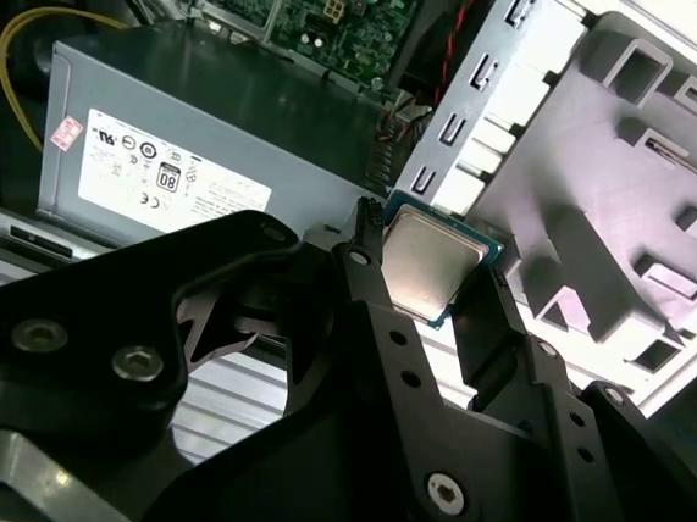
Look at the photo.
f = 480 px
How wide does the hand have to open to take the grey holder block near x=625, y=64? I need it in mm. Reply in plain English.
The width across the grey holder block near x=625, y=64 works out to 45 millimeters.
